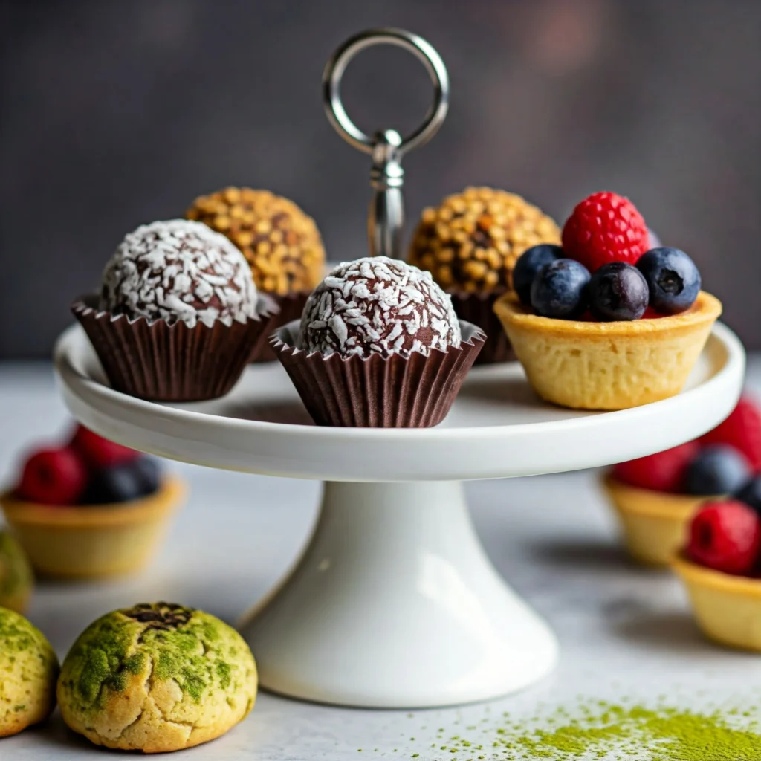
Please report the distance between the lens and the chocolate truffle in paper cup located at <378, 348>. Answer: Estimated at 0.394 metres.
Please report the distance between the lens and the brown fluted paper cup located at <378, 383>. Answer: Estimated at 0.395 metres.
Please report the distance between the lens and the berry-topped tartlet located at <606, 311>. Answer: Estimated at 0.410 metres.
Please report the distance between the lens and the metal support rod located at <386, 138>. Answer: Estimated at 0.451 metres.
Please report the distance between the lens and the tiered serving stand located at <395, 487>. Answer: Estimated at 0.447 metres.
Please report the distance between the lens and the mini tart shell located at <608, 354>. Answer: Estimated at 0.411 metres.
